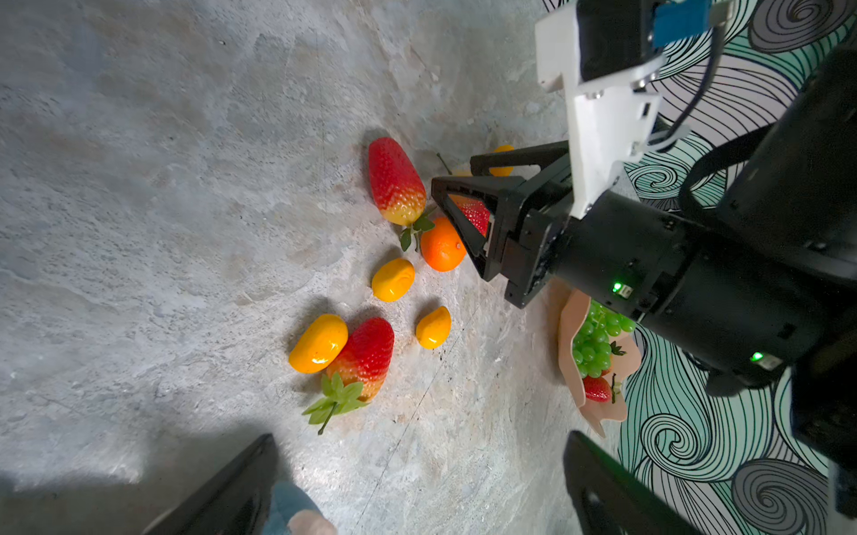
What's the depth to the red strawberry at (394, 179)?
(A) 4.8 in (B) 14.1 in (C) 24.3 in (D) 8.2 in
D
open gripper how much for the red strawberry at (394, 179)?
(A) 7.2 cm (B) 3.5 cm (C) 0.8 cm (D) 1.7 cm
B
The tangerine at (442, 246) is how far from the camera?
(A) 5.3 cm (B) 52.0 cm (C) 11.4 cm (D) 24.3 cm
D
